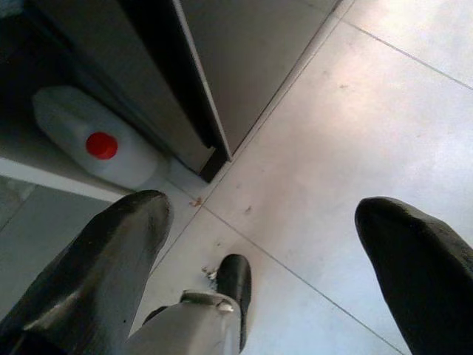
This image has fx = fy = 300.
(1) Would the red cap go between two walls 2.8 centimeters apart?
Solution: no
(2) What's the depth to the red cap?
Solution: 47.4 centimeters
